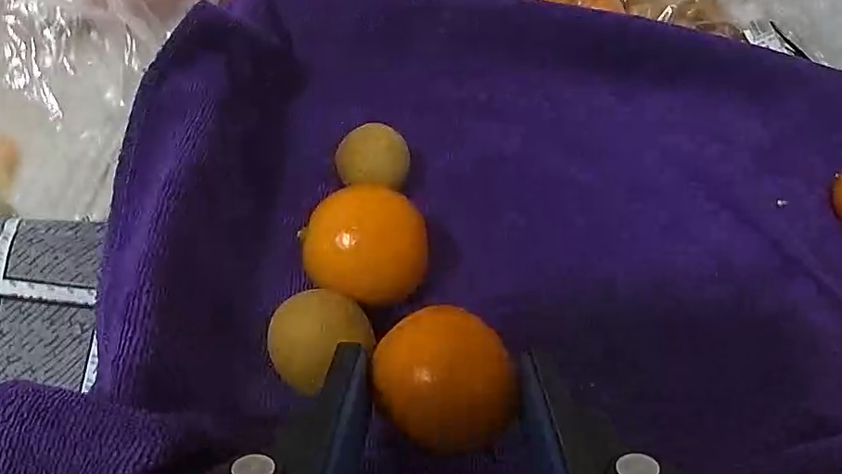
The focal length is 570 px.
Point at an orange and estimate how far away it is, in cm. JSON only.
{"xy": [444, 377], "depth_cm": 10.4}
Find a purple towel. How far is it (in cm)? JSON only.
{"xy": [602, 147], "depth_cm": 22.6}
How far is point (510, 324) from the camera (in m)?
0.163
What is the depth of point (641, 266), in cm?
18.5
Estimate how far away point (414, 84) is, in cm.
22.9
